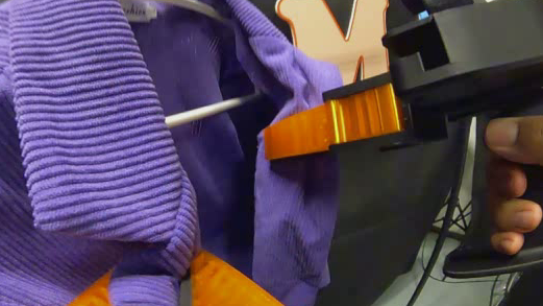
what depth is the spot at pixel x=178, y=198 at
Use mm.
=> The spot at pixel x=178, y=198 sits about 116 millimeters away.
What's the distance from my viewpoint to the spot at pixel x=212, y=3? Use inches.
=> That's 8.8 inches.
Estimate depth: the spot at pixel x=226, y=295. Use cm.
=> About 10.7 centimeters.
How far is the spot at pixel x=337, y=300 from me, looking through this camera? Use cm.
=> It's roughly 87.2 centimeters from the lens.
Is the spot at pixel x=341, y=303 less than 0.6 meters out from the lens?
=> No
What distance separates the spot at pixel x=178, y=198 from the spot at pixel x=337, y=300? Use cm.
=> Somewhere around 92.1 centimeters.
